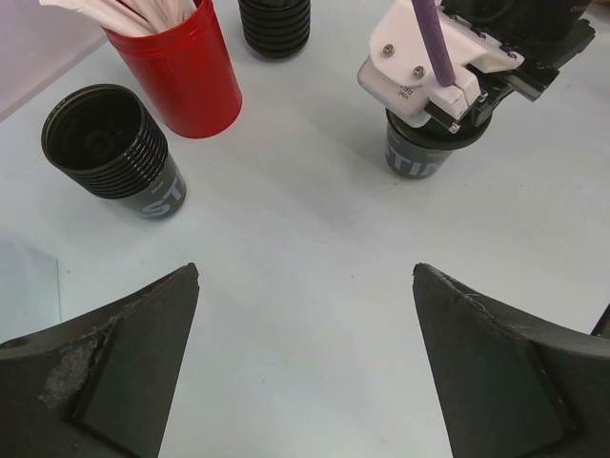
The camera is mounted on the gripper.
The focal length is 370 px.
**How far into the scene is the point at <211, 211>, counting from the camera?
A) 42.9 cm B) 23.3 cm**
A

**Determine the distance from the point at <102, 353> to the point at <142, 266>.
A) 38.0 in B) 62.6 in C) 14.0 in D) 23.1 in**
C

